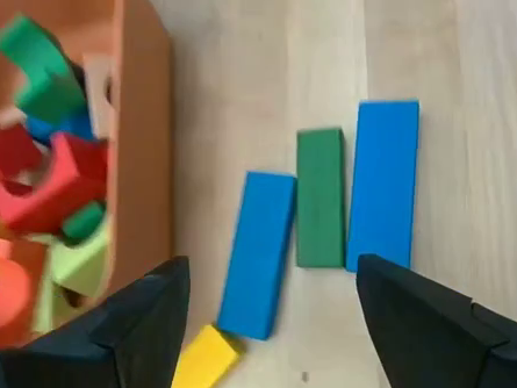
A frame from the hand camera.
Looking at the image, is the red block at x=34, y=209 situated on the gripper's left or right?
It's left for the red block at x=34, y=209.
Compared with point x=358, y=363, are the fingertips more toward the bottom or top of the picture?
The fingertips are closer to the top edge than point x=358, y=363.
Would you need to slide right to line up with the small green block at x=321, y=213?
Yes.
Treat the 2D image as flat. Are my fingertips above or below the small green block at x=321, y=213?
The fingertips appear below the small green block at x=321, y=213 in the 2D image.
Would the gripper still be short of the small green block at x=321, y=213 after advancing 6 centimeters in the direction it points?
Yes.
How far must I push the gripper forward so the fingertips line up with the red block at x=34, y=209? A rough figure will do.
About 10 centimeters along the axis.
